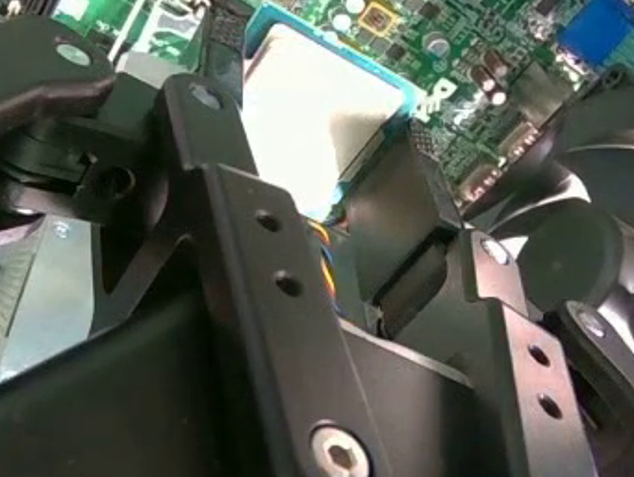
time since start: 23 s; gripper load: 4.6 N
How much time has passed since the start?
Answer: 23 s
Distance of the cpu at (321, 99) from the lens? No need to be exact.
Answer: 15 cm
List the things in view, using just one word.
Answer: Electronics
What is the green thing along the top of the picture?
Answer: A circuit board
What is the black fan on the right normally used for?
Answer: Moving air to cool things
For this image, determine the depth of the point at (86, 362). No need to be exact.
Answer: 7 cm
